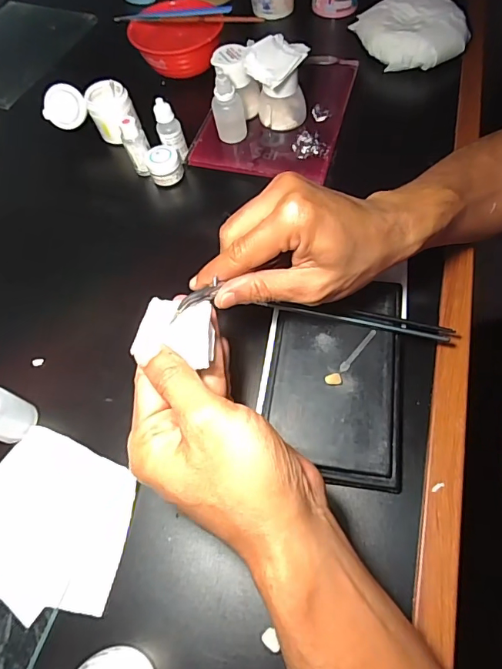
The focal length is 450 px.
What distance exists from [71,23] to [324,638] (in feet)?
2.422

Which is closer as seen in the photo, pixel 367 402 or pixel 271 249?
pixel 271 249

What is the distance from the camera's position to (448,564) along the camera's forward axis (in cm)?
28.4

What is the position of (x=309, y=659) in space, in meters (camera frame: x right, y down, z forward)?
(0.026, 0.135, 0.204)

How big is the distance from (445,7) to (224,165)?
0.330 metres

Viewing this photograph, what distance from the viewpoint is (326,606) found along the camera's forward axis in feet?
0.685

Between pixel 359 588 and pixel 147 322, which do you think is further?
pixel 147 322

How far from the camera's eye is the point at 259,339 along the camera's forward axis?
0.362m

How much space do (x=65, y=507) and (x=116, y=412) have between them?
6.8 cm

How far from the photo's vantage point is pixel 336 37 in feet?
1.716

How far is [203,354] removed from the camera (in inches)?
10.65

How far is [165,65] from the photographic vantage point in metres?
0.490

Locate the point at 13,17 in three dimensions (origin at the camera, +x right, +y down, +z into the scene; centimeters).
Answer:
(-31.5, -42.8, 58.3)

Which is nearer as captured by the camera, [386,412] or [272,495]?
[272,495]

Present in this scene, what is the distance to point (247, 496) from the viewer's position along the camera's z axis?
213 millimetres

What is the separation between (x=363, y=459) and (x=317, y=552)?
97 mm

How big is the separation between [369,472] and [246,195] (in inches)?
11.33

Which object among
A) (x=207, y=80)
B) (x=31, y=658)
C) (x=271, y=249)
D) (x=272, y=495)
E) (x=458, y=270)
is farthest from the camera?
(x=207, y=80)

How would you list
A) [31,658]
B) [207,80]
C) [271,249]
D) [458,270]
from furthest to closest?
[207,80]
[458,270]
[31,658]
[271,249]

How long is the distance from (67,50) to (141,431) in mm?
585

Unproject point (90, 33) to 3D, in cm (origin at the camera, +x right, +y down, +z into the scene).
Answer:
(-21.9, -41.9, 59.5)

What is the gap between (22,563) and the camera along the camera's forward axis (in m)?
0.324

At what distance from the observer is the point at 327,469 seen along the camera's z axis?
0.997ft
